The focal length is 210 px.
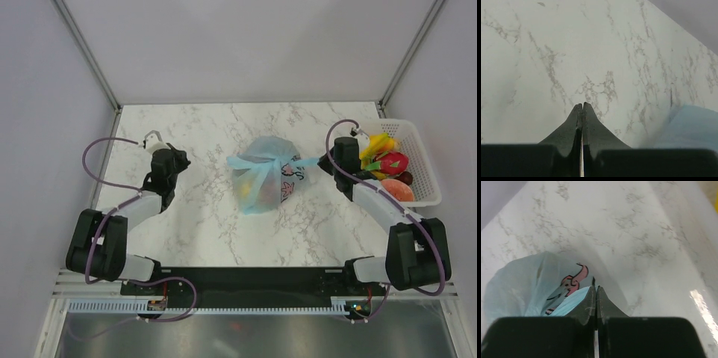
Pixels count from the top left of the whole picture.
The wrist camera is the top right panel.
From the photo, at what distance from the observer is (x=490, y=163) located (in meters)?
0.031

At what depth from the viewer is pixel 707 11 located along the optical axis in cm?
48.9

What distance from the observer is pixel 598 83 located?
321 mm

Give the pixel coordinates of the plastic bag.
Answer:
(710, 132)

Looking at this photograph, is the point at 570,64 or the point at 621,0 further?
the point at 621,0

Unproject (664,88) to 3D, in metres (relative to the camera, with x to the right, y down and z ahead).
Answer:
(0.128, 0.000, 0.417)

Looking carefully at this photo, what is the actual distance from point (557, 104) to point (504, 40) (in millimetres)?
107

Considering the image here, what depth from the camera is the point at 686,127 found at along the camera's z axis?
37.6 centimetres

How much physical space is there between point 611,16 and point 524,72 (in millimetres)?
205

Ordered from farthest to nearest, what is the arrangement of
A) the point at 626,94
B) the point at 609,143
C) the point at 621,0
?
the point at 621,0 → the point at 626,94 → the point at 609,143

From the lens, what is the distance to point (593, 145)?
0.260 feet

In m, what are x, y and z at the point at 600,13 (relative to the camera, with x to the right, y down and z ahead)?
(0.001, -0.134, 0.364)

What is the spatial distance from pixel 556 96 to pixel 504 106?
0.221 feet

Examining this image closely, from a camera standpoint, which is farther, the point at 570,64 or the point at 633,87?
the point at 633,87

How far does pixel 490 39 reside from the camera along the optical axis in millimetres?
240

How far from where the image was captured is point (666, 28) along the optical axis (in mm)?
479

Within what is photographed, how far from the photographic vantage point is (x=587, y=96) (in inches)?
11.90

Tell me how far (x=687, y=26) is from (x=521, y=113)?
472mm
